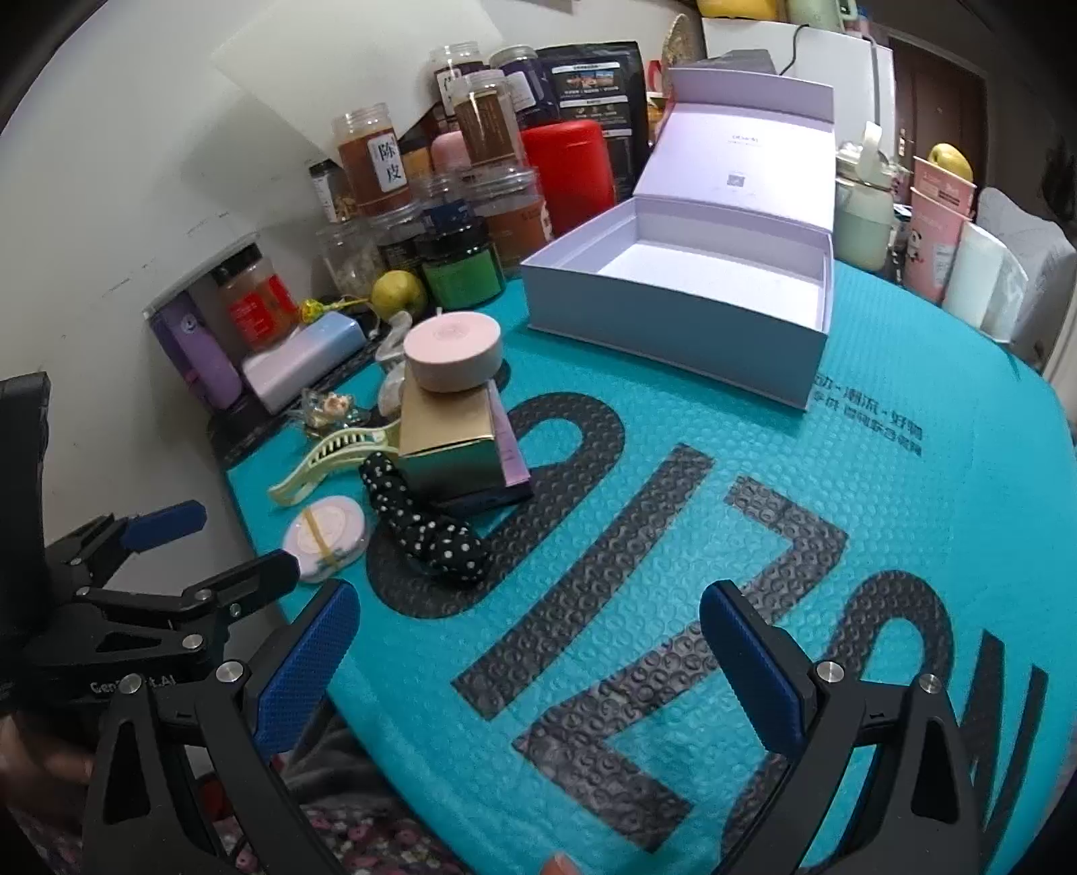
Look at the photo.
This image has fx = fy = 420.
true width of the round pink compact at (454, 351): 5 cm.
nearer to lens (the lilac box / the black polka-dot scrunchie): The black polka-dot scrunchie.
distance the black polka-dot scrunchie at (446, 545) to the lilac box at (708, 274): 34 cm.
